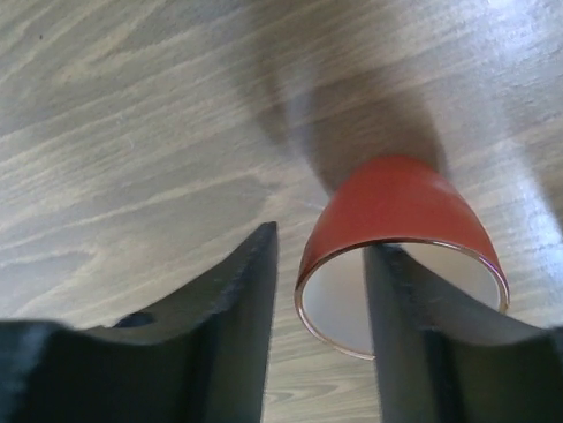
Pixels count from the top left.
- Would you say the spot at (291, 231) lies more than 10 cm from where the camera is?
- yes
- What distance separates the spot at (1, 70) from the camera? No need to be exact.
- 16 cm
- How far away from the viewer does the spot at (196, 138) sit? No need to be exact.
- 16 cm
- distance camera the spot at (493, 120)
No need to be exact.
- 14 cm
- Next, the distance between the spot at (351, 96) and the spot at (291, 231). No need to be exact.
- 6 cm
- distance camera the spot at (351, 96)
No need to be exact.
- 14 cm
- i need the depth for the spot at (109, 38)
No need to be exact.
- 14 cm
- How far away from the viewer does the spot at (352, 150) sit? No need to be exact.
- 16 cm
